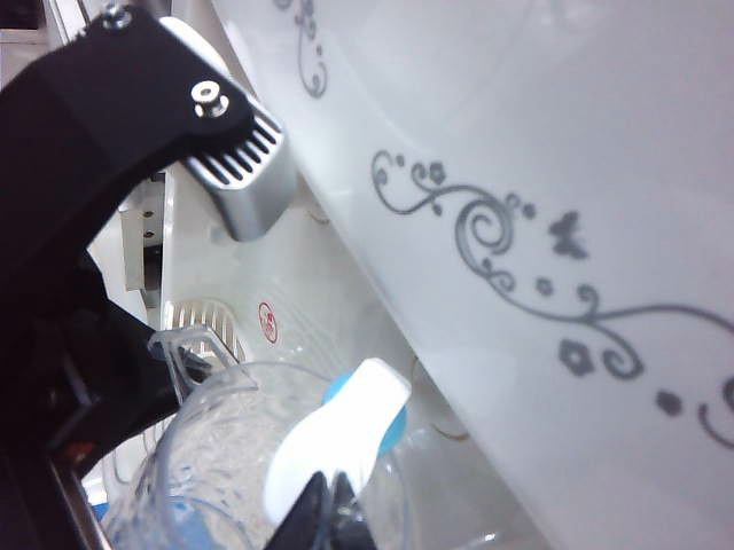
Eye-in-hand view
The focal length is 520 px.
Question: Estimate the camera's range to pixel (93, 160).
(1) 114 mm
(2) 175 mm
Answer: (1) 114 mm

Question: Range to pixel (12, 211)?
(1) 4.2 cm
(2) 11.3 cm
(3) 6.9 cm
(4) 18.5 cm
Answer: (2) 11.3 cm

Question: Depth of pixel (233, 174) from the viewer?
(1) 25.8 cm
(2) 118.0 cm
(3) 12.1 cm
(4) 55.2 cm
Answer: (3) 12.1 cm

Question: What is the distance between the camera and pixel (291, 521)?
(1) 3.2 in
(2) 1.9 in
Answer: (1) 3.2 in

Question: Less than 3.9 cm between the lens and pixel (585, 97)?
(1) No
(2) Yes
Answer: (1) No

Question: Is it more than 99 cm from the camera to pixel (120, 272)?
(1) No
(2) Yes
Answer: (1) No

